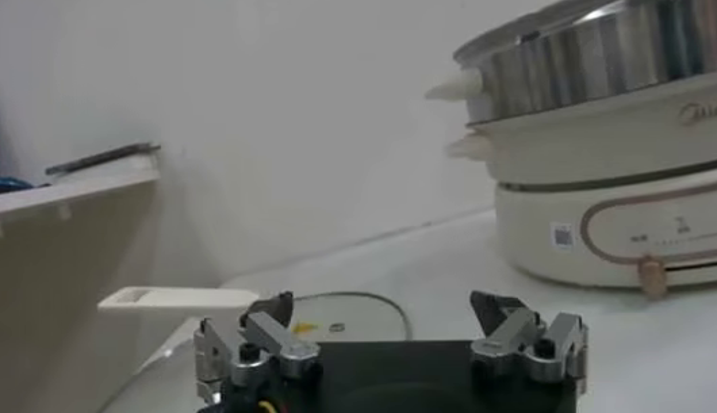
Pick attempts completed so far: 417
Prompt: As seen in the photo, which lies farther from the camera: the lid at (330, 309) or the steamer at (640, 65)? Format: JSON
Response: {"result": "lid"}

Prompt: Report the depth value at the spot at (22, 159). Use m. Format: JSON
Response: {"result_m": 0.802}

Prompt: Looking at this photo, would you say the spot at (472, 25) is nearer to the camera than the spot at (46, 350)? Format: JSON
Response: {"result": true}

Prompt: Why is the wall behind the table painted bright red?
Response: It isn't red; it's whitish.

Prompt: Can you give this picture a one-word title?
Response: Countertop

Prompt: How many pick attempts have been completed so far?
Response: So far, 417 pick attempts have been completed.

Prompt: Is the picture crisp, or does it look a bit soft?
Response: It looks a bit soft and grainy, with rather dim lighting.

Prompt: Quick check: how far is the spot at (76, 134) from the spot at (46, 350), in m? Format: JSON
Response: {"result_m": 0.422}

